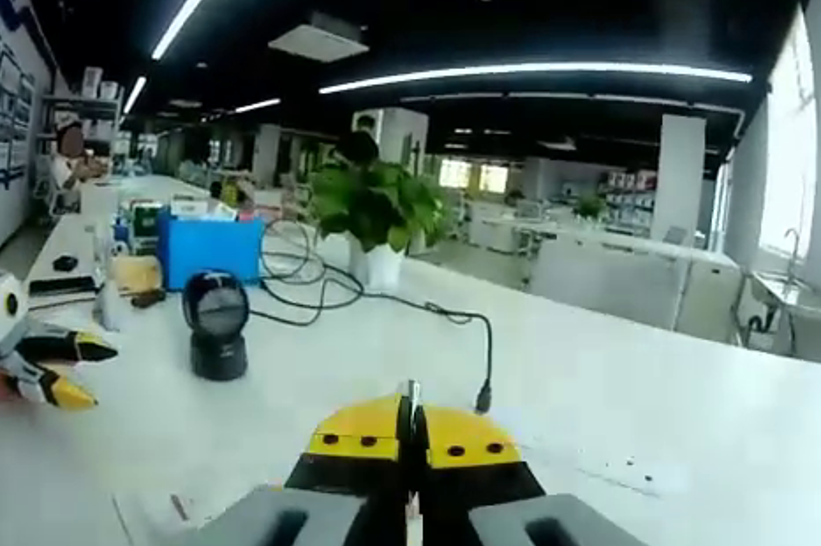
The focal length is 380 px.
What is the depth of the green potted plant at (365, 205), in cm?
90.2
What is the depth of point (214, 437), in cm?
28.7
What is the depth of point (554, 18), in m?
2.90
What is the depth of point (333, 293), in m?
0.82
